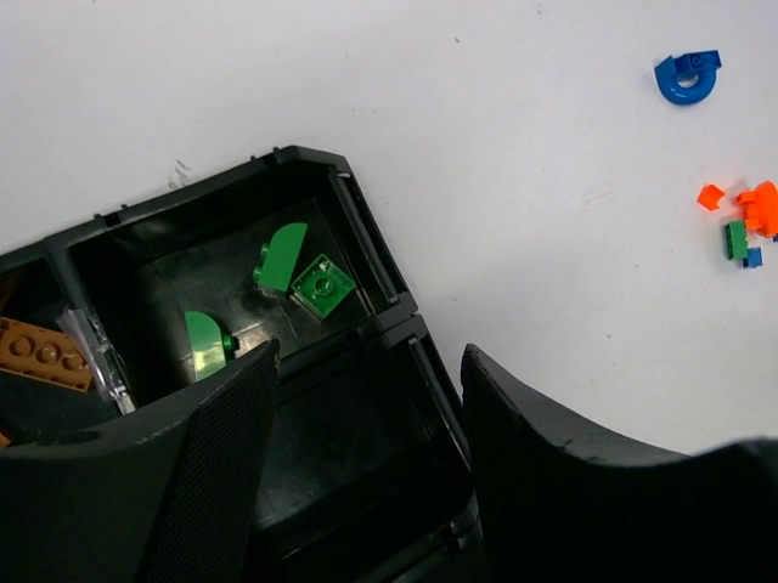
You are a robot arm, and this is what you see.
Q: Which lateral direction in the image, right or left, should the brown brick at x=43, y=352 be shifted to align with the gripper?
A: right
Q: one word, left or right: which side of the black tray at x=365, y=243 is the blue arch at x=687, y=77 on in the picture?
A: right
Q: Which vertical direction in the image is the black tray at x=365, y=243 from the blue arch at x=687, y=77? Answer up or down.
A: down
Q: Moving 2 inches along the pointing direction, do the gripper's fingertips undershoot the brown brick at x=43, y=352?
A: yes
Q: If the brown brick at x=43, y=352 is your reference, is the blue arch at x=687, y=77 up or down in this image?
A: up
